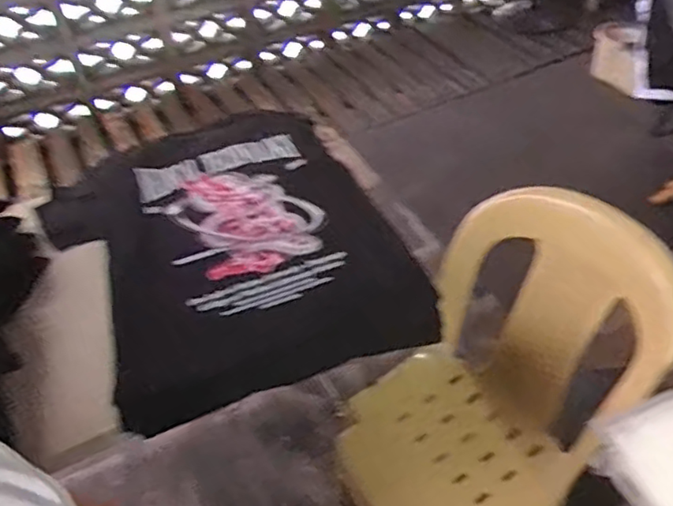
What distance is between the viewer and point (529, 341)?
1251 mm

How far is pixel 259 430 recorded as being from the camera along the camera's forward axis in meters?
1.795

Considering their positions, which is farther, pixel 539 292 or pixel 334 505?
pixel 334 505

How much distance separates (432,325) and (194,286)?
419mm

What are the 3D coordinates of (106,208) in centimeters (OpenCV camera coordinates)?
(-48.2, -9.3, 129.2)

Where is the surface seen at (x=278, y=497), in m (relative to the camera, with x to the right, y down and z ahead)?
(-0.155, 0.651, 1.630)

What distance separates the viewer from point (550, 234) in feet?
3.817

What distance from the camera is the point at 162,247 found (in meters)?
1.172

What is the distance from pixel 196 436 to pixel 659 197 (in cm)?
192.9

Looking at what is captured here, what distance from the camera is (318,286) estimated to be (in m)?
1.052

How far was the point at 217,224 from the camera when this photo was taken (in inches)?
47.16

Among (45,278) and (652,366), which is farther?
(45,278)

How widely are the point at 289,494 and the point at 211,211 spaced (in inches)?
33.22

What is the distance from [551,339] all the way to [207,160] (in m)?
0.824

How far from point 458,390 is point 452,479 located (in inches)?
8.58

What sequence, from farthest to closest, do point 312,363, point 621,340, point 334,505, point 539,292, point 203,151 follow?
point 334,505
point 203,151
point 539,292
point 621,340
point 312,363

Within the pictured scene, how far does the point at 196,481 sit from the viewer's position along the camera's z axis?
1713 mm

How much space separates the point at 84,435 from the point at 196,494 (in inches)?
35.20

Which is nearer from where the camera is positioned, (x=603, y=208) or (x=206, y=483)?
(x=603, y=208)

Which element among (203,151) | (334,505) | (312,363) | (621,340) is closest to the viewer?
(312,363)

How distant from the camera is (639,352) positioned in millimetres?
1035

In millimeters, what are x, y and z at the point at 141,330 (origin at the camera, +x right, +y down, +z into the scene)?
(-336, 133, 1061)

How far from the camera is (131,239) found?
121.8 centimetres
